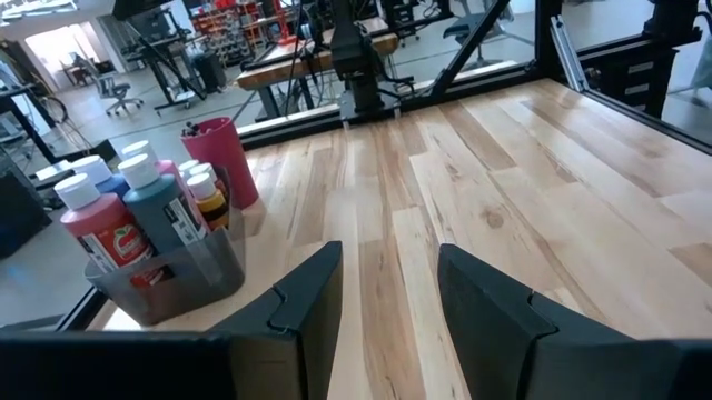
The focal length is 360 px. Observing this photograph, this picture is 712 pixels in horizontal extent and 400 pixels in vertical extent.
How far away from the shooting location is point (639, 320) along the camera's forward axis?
0.26 m

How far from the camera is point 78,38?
180.03 inches

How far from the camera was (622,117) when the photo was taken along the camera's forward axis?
0.52 m

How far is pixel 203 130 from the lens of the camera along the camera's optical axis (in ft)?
1.76

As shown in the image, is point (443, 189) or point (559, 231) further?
point (443, 189)

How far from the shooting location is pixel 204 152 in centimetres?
49.6

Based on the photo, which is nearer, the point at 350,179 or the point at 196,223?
the point at 196,223

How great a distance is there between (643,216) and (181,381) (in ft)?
1.42

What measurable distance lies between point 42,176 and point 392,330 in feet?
15.36

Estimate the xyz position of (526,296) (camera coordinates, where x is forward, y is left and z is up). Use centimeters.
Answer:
(7.2, -3.4, -1.9)

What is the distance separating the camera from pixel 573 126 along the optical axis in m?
0.53

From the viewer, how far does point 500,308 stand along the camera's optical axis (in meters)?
0.07

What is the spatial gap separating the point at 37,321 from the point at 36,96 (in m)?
3.16

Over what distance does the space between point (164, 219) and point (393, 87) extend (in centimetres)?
58.5

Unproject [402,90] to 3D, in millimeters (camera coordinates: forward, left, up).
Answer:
(799, -97, 251)

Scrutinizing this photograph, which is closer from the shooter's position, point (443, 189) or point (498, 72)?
point (443, 189)

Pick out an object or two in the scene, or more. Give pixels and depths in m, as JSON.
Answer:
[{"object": "grey bin", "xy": [178, 272], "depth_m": 0.360}]

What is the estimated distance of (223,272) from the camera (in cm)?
38.1
